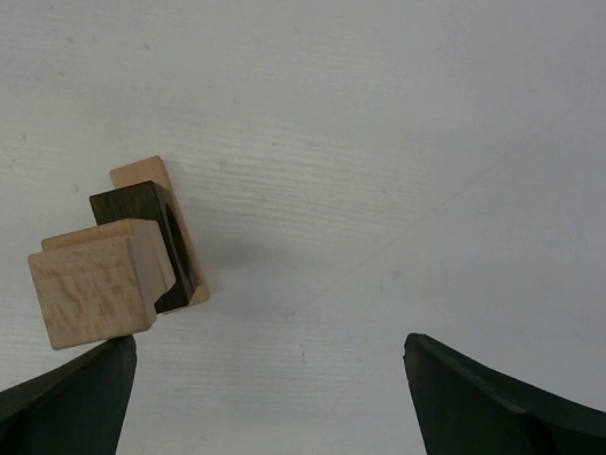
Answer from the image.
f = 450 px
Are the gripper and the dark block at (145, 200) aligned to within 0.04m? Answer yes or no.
no

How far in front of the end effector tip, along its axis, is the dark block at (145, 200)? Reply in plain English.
The axial distance from the jaws to the dark block at (145, 200) is 0.074m.

